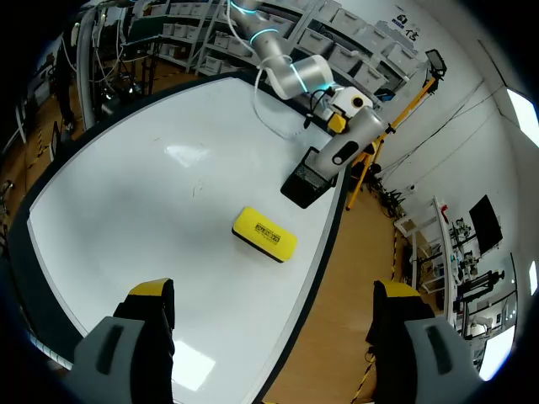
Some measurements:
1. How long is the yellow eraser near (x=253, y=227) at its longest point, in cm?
11.1
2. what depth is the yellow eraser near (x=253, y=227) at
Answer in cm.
29.5
